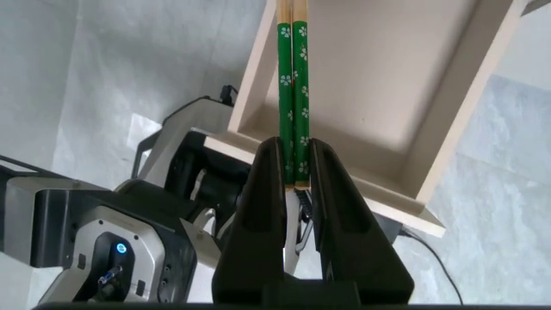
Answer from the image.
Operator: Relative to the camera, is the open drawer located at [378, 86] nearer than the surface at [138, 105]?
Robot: Yes
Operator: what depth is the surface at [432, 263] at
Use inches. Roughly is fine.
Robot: ~37 inches
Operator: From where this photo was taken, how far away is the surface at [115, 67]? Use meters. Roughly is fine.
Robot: ~1.07 meters
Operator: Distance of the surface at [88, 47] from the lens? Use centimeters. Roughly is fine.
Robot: ~107 centimeters
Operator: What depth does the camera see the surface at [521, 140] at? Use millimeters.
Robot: ~818 millimeters
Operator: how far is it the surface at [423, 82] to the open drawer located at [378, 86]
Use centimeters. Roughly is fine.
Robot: ~8 centimeters
